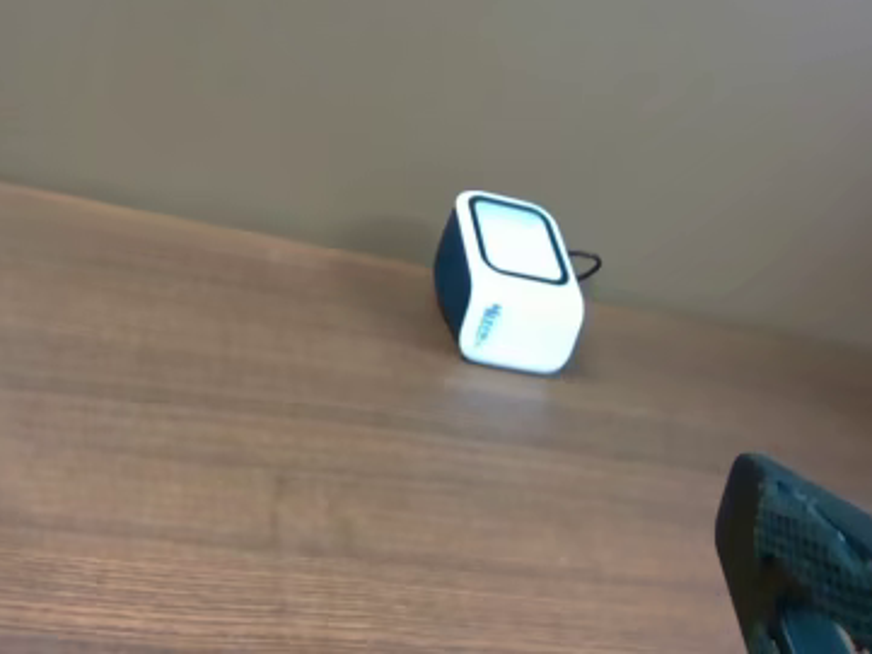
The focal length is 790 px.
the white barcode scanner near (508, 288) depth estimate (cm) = 54.3
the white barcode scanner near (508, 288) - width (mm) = 113
